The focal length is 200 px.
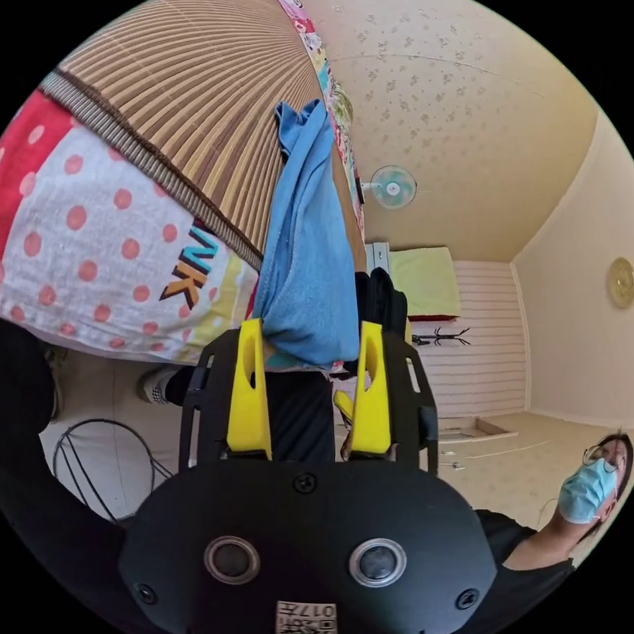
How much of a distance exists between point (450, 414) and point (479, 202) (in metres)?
2.34

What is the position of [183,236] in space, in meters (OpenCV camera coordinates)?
(-0.069, -0.043, 0.088)

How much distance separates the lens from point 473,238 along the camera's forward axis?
1895 millimetres

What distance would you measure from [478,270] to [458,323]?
0.84 metres

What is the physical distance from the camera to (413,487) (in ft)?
0.14

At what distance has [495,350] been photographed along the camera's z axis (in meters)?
1.96

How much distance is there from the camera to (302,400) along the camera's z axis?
447 mm

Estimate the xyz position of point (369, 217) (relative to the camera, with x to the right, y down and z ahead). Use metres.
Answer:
(0.533, -1.017, 1.913)

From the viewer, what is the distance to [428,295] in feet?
6.84

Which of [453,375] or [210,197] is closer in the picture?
[210,197]

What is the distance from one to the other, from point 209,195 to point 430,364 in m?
2.60

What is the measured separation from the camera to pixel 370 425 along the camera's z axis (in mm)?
66

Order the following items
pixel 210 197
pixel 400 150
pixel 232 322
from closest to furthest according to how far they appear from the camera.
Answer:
pixel 210 197 → pixel 232 322 → pixel 400 150

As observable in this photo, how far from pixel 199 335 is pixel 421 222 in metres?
2.34

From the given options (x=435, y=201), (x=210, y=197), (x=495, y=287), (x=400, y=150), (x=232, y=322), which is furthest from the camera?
(x=495, y=287)

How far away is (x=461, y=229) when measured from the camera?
1825mm

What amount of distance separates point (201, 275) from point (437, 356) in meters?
2.61

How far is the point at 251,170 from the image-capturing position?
135mm

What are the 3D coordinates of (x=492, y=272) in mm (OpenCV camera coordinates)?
(2420, -634, 2165)

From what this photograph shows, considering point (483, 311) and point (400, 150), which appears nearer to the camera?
point (400, 150)

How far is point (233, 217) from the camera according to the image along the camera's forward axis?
11.9 cm

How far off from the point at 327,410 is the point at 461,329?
2.45 metres
